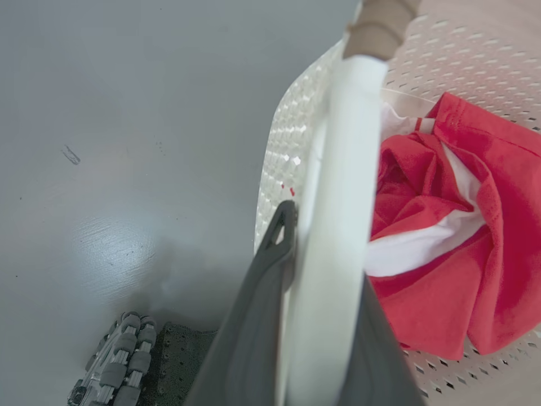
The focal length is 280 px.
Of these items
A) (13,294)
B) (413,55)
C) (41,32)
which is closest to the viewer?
(413,55)

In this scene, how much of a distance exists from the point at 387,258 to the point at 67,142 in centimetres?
37.1

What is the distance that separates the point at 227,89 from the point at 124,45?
12.5 cm

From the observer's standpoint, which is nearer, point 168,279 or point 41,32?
point 41,32

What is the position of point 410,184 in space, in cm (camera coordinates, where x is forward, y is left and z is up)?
(18.2, -9.6, 1.3)

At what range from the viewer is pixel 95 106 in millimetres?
335

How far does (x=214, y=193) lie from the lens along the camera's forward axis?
15.80 inches

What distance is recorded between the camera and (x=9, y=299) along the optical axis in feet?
1.195

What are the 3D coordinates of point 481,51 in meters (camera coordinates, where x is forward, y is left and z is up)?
(0.156, -0.133, 0.096)

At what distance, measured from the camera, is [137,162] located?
1.196 ft

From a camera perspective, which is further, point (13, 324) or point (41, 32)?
point (13, 324)

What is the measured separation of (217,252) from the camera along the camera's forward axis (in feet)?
1.396

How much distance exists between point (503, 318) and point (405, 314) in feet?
0.232

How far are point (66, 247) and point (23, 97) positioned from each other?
0.180 metres

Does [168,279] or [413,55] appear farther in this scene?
[168,279]

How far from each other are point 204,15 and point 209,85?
0.082m

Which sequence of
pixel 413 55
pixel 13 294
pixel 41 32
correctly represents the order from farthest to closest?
pixel 13 294 > pixel 41 32 > pixel 413 55

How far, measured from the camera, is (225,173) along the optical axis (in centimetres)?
39.7

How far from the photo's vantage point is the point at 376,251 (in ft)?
0.512

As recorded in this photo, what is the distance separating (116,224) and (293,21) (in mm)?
351

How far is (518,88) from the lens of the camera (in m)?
0.179

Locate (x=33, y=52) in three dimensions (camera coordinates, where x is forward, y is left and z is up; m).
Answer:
(0.304, 0.257, 0.163)

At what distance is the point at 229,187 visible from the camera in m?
0.404
